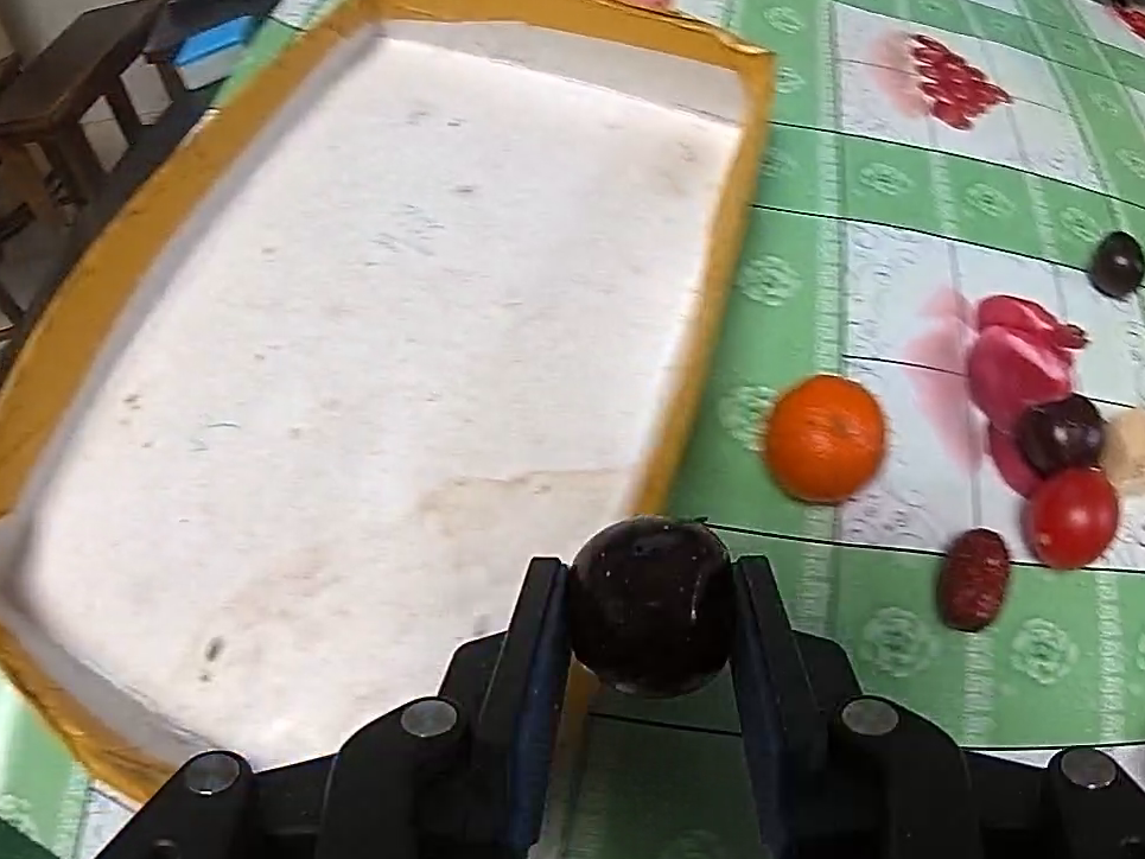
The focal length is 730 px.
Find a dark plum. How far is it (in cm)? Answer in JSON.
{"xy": [649, 603], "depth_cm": 10.8}
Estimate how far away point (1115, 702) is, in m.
0.176
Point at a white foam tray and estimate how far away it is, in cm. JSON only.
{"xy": [351, 371], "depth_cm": 22.2}
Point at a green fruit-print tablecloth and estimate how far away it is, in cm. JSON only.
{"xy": [920, 204], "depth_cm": 28.5}
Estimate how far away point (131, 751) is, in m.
0.131
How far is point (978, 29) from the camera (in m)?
0.385
